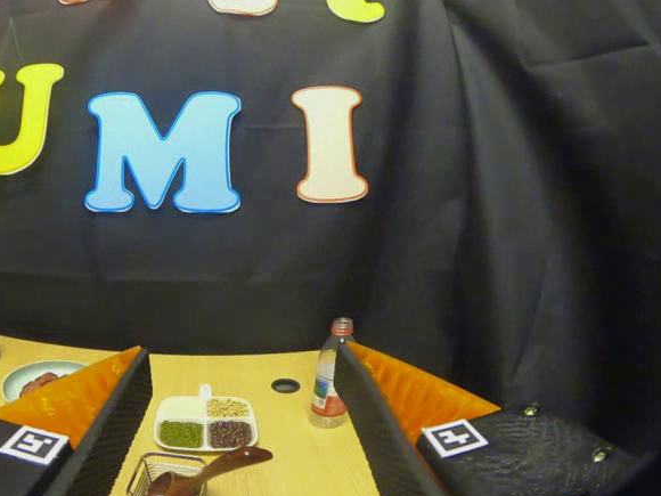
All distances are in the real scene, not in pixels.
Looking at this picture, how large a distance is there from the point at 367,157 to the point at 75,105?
677 millimetres

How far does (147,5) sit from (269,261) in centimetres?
75.7

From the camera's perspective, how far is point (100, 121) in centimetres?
62.2

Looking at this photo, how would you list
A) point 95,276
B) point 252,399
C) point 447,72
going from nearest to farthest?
point 252,399 < point 95,276 < point 447,72

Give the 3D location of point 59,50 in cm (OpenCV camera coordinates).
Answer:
(-60.5, -51.2, 55.0)

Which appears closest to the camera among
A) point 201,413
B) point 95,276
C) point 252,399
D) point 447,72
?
point 201,413

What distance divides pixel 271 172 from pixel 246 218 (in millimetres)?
122

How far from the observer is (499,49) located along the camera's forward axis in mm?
676

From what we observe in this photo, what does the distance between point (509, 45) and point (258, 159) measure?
0.67 m

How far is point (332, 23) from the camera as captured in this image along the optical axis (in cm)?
73.4

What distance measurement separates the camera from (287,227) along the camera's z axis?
0.78 metres

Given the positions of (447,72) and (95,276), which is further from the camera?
(447,72)

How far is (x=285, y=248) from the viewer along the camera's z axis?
0.78 meters

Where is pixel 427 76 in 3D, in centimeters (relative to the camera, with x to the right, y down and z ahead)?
(26.0, -44.5, 77.3)

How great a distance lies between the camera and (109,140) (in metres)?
0.64

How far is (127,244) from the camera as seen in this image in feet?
2.26

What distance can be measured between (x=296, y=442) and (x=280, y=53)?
0.86 m

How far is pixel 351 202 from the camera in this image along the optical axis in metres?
0.81

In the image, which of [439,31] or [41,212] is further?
[439,31]

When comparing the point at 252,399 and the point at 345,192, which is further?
the point at 345,192

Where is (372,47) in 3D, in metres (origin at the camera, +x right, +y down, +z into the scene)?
(0.131, -0.539, 0.766)

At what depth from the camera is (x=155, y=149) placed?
0.67 meters

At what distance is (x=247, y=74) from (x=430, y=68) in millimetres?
446
